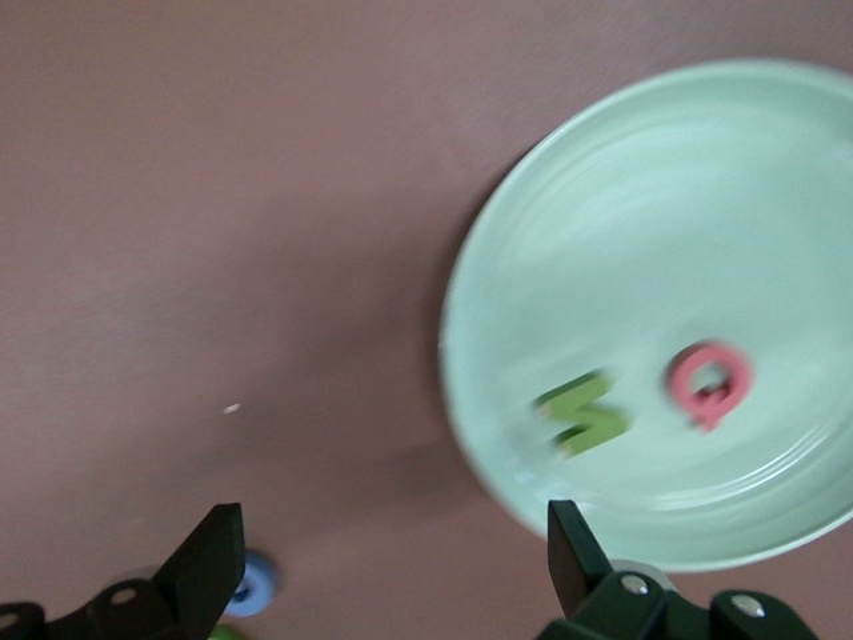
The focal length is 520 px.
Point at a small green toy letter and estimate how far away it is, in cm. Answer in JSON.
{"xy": [569, 400], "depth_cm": 22.1}
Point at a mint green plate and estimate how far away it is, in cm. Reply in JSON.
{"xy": [680, 219], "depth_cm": 20.5}
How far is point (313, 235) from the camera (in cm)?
21.7
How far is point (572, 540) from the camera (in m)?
0.123
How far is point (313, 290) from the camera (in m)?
0.223
